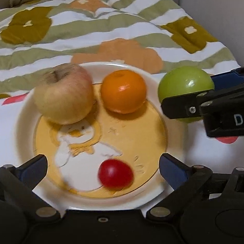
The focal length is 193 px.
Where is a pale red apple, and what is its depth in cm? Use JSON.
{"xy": [64, 94], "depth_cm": 19.7}
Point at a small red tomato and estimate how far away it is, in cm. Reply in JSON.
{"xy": [116, 173], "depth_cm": 17.6}
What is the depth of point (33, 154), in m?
0.208
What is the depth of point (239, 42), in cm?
72.6
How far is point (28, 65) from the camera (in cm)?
60.9
